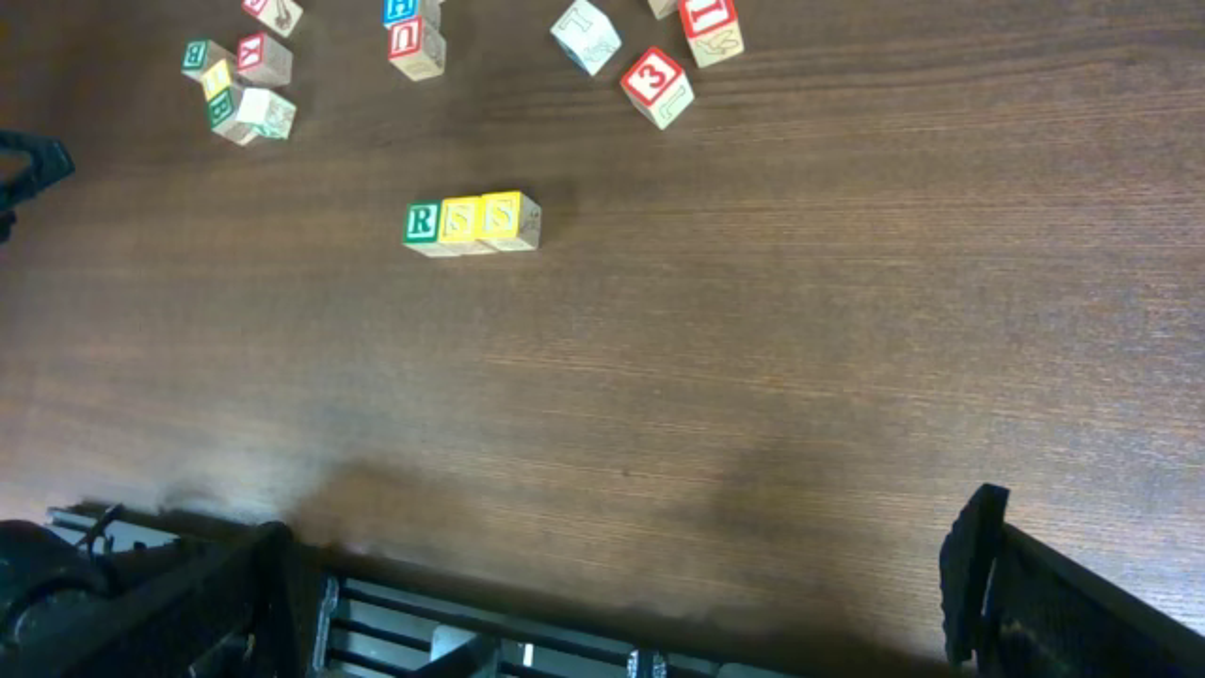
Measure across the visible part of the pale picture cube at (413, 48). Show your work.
Actual span ≈ 4.1 cm
Endpoints: (390, 48), (445, 48)
Span in the image = 445 - 390 = 55 px
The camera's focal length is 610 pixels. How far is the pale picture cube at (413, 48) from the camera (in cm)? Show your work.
Distance = focal length × actual span / span in the image = 610 × 4.1 / 55 = 45.5 cm
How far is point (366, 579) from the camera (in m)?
0.42
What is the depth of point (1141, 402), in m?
0.28
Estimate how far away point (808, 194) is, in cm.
35.8
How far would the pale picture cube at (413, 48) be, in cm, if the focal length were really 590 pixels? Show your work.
Distance = focal length × actual span / span in the image = 590 × 4.1 / 55 = 44.0 cm
